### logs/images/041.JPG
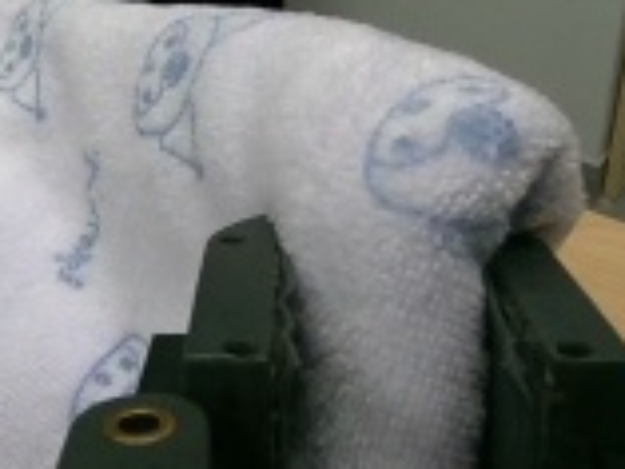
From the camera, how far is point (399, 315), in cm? 8.9 cm
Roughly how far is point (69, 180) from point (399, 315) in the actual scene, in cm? 8.3 cm
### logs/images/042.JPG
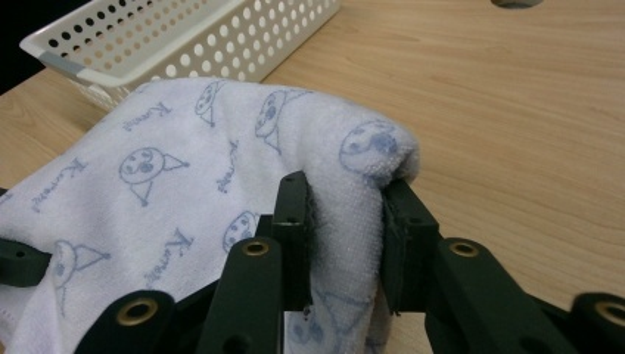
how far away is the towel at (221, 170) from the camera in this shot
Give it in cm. 13.7 cm
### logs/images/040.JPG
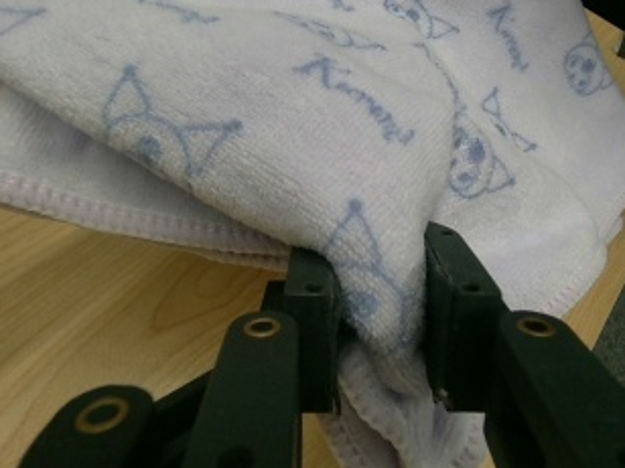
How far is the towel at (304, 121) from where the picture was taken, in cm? 8.4 cm
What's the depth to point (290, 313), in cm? 7.6 cm
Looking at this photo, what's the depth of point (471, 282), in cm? 7.6 cm
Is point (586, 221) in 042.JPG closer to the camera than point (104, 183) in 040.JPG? nope
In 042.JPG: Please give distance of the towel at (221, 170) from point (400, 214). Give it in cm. 8.6 cm
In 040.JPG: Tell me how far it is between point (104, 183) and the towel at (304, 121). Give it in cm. 4.3 cm
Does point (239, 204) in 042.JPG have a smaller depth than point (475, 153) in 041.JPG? nope
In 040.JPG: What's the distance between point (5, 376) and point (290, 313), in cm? 11.7 cm
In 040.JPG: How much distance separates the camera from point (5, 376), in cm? 14.0 cm
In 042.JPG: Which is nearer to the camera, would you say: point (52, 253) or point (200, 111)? point (52, 253)
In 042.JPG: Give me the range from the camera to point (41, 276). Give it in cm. 13.1 cm
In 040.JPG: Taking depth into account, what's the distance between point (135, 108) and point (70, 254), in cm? 10.9 cm
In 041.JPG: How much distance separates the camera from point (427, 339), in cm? 8.9 cm
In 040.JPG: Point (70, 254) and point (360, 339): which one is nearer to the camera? point (360, 339)
